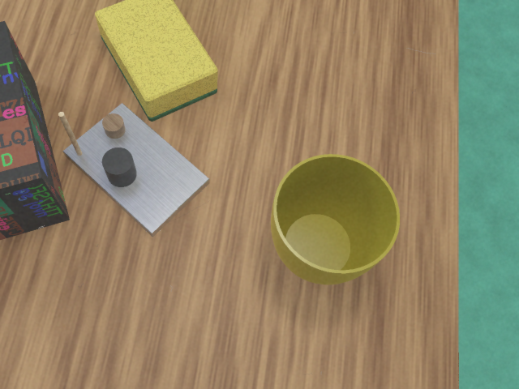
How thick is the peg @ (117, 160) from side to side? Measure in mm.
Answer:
approximately 24 millimeters
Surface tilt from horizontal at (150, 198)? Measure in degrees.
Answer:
approximately 0°
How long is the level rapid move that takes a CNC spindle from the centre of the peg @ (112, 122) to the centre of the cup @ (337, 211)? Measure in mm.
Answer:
approximately 199 millimeters
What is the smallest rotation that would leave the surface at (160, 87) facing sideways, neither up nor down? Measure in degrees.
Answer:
approximately 89°
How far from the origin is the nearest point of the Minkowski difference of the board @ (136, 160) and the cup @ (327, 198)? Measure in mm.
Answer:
approximately 69 millimeters
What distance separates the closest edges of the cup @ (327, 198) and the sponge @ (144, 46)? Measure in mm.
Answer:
approximately 127 millimeters
